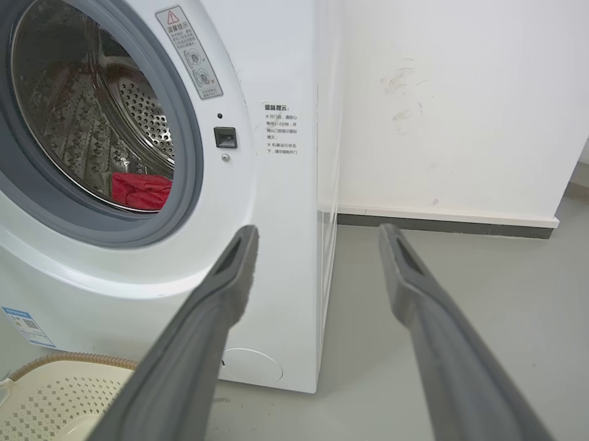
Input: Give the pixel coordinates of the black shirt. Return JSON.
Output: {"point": null}
Input: Do you have the white wall in sight? Return JSON.
Output: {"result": true}
Input: What depth would a depth sensor at the camera report for point (5,234) (cm)? Return JSON.
Output: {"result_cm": 48.1}
Input: Does point (473,131) lie farther from the camera than point (54,411)? Return JSON.
Output: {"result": true}
